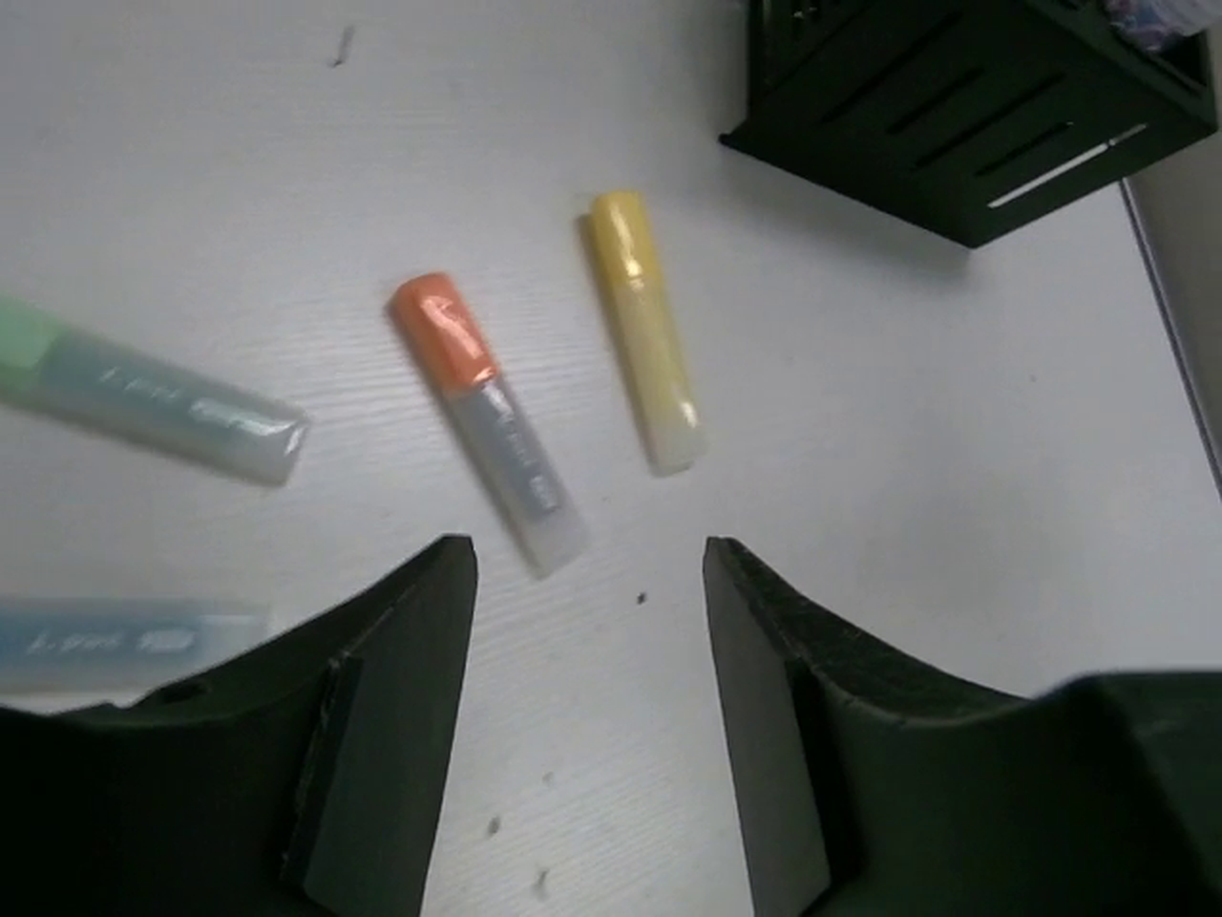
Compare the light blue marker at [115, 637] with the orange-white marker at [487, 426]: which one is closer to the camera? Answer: the light blue marker
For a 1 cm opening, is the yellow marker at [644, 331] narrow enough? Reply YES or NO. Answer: NO
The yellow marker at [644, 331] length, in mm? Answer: 119 mm
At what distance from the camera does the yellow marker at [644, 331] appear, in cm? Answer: 31.2 cm
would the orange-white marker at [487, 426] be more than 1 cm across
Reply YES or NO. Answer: YES
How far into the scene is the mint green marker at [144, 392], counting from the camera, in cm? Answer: 22.7 cm
